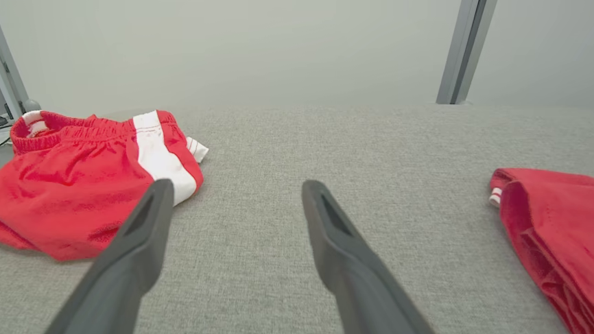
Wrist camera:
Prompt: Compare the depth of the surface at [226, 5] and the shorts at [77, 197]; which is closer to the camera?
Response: shorts at [77, 197]

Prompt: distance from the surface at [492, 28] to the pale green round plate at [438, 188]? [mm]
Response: No pale green round plate visible

